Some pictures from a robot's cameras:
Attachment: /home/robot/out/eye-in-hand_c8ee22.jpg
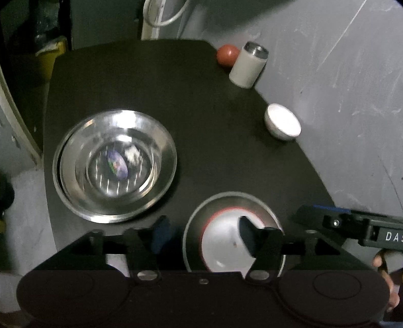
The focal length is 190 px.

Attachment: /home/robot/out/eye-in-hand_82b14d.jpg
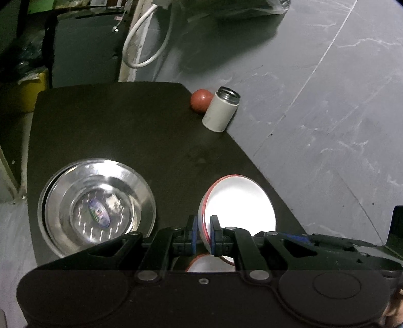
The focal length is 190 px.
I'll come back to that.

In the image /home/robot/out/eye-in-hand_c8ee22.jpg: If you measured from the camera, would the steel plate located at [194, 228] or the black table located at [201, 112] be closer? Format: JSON {"value": "steel plate"}
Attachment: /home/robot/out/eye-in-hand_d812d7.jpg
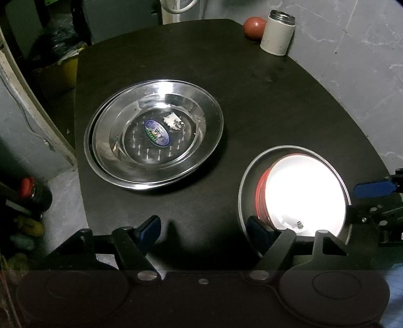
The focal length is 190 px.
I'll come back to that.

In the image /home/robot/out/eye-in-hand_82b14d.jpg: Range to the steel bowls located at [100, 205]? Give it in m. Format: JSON {"value_m": 0.248}
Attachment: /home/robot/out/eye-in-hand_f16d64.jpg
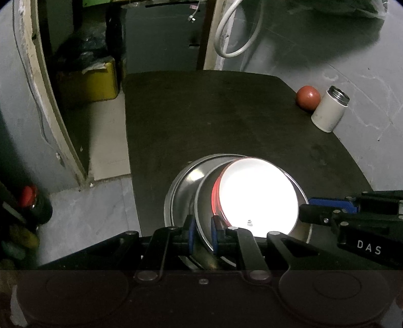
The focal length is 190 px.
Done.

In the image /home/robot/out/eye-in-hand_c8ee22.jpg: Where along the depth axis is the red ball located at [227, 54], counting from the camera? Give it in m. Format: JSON {"value_m": 0.435}
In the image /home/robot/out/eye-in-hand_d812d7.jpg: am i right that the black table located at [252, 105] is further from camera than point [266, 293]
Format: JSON {"value": true}
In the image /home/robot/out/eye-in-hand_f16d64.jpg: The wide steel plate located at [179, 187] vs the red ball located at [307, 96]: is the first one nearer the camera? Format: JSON {"value": true}
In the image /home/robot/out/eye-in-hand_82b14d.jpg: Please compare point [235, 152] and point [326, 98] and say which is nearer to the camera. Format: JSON {"value": "point [326, 98]"}
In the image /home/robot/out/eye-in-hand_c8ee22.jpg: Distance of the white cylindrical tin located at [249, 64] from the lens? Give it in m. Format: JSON {"value_m": 0.398}
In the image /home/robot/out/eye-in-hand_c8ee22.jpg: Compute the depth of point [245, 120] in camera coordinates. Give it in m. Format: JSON {"value_m": 0.384}
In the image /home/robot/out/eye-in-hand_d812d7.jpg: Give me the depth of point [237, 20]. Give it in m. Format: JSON {"value_m": 0.497}
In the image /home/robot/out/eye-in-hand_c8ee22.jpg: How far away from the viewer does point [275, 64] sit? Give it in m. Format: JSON {"value_m": 0.393}
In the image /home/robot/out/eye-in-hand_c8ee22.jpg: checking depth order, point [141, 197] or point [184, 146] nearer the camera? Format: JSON {"value": "point [141, 197]"}
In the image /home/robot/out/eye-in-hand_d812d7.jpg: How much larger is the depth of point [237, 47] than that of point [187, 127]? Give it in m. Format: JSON {"value_m": 0.144}
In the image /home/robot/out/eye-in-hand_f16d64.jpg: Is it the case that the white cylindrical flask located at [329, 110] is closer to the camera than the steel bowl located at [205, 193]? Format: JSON {"value": false}
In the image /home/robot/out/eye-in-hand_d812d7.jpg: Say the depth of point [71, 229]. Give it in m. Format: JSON {"value_m": 0.857}
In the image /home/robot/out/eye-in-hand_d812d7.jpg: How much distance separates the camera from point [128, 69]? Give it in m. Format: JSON {"value_m": 0.327}
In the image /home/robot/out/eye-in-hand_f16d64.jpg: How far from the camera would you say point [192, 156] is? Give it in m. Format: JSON {"value_m": 0.288}
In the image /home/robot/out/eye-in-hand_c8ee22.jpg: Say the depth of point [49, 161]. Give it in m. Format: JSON {"value_m": 0.224}
